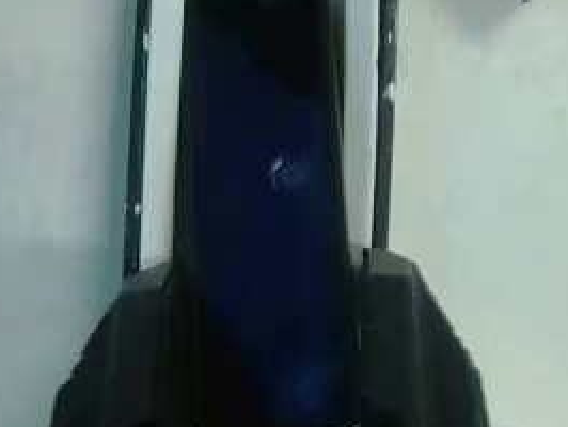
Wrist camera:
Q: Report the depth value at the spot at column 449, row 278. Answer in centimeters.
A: 14.5 centimeters
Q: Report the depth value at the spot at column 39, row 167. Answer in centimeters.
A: 13.7 centimeters
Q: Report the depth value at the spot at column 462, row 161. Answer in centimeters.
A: 14.9 centimeters
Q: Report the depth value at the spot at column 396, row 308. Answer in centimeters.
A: 8.9 centimeters
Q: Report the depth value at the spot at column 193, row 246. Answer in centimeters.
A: 11.2 centimeters
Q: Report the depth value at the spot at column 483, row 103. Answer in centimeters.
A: 15.2 centimeters
